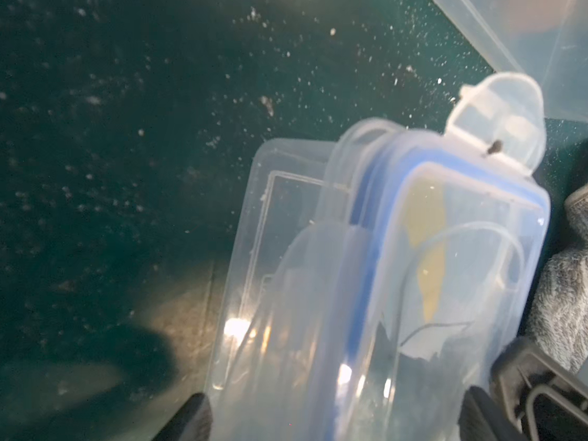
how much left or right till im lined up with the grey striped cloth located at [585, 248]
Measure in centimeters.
right: 19 cm
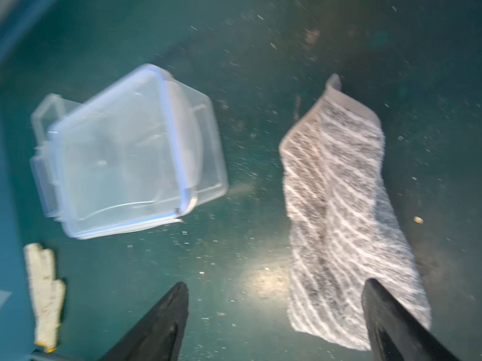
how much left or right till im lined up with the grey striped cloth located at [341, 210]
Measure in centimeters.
right: 6 cm
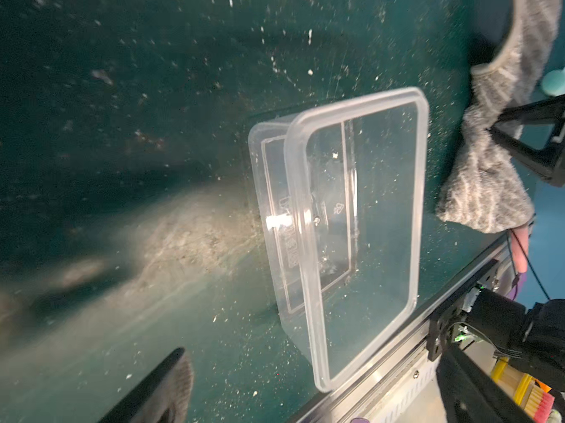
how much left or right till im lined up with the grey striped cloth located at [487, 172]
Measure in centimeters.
right: 18 cm
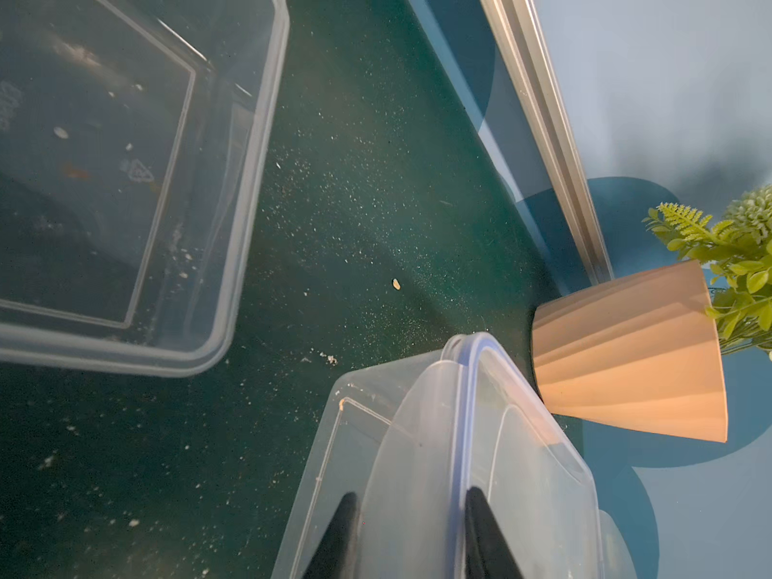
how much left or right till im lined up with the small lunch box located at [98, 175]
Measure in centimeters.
left: 10 cm
